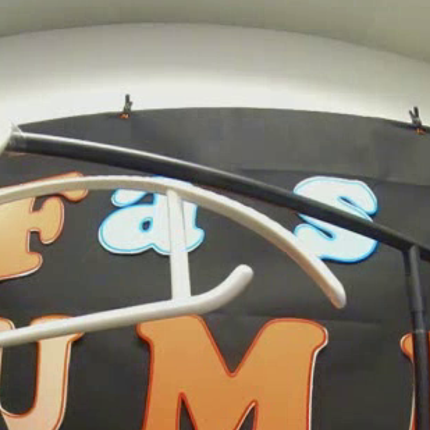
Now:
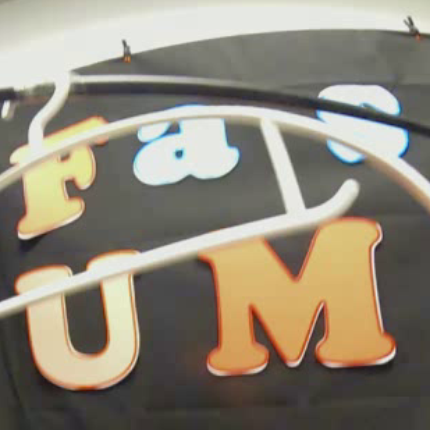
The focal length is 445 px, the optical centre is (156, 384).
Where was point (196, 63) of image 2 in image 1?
[187, 131]
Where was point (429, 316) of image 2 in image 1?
[361, 427]
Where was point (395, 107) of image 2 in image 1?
[371, 206]
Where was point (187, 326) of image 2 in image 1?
[116, 403]
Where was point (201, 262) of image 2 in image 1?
[141, 340]
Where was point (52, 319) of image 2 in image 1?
out of view
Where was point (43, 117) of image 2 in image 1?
out of view
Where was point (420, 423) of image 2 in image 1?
out of view
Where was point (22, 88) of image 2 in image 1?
out of view
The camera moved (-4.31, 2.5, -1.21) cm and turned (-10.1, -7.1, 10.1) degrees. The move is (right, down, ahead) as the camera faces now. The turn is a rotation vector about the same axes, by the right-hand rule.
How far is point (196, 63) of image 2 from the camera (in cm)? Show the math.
In image 1: (187, 131)
Lens distortion: too large to triangulate
Depth: about 82.4 cm
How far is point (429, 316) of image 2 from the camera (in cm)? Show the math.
In image 1: (361, 427)
Lens distortion: too large to triangulate
Depth: about 74.7 cm
